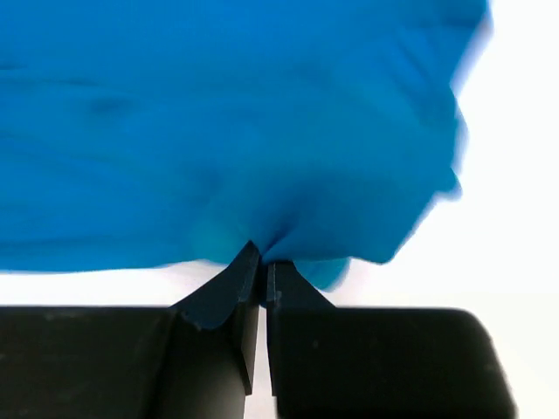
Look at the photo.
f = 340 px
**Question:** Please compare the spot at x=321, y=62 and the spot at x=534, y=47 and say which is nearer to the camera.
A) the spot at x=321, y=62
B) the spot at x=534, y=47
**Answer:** A) the spot at x=321, y=62

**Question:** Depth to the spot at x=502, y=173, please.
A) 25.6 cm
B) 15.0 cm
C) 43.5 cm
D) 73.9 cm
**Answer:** A) 25.6 cm

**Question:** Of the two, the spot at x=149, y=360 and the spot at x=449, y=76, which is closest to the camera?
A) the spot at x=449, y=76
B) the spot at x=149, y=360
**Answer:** B) the spot at x=149, y=360

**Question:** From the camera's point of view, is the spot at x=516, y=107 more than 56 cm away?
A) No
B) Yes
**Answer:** A) No

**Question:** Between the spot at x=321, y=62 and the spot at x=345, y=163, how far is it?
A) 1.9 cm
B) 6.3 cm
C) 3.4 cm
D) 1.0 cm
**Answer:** B) 6.3 cm

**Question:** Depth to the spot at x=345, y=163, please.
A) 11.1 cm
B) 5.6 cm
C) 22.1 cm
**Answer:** C) 22.1 cm

